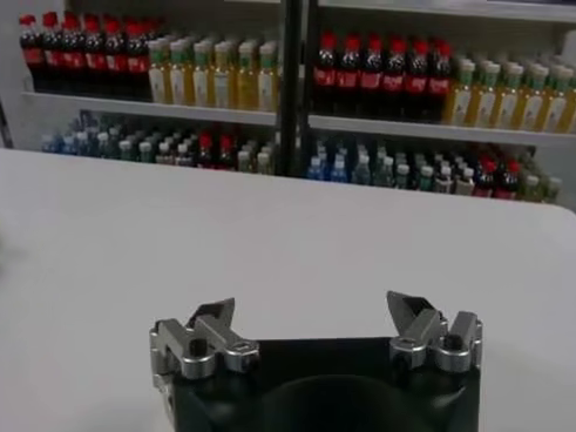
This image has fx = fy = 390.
Length of the straight line joining the point at column 489, row 136 and the point at column 243, row 48? [feet] Digits only.
=> 2.7
So how much further back is the point at column 192, row 155 than the point at column 489, row 136, then? [feet] Digits only.
=> 0.6
Does the point at column 2, row 341 appear deeper in the image than the point at column 243, row 48?
=> no
